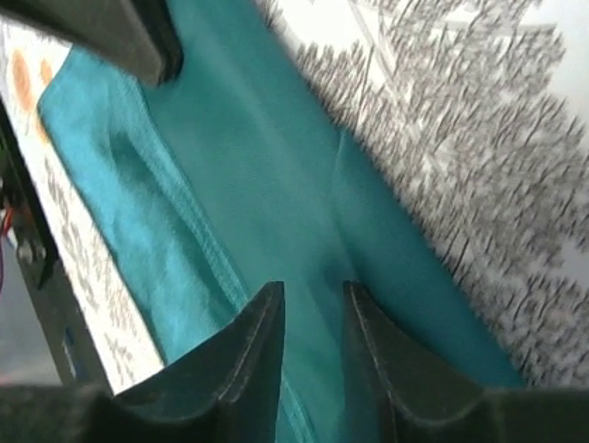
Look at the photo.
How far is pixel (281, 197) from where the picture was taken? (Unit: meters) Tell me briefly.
The range from the camera to pixel (281, 197) is 0.164 m.

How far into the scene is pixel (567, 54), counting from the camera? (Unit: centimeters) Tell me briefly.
The depth of pixel (567, 54) is 9.9 cm.

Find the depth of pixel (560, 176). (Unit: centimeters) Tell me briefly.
In camera coordinates, pixel (560, 176) has a depth of 10.4 cm.

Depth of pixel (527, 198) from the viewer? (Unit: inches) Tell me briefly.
Pixel (527, 198) appears at a camera distance of 4.3 in.

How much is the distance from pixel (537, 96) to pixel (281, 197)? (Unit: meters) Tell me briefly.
The 3D distance between pixel (537, 96) and pixel (281, 197) comes to 0.080 m.

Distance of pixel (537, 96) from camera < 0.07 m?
No

